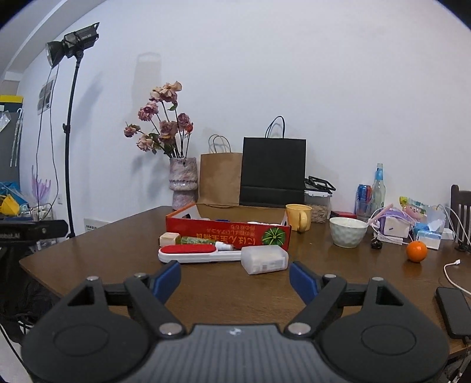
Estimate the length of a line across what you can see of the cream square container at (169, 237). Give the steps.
True size ≈ 5.4 cm
Opposite edges: (159, 240), (180, 236)
Size in the image = √((180 - 159)² + (240 - 236)²) = 21 px
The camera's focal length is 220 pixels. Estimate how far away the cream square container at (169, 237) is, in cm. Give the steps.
Depth = focal length · true size / size in the image = 220 · 5.4 / 21 = 56.6 cm
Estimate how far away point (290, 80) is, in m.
0.83
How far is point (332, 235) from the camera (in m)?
0.59
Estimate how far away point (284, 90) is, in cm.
85.4
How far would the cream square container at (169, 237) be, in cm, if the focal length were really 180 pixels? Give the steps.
Depth = focal length · true size / size in the image = 180 · 5.4 / 21 = 46.3 cm
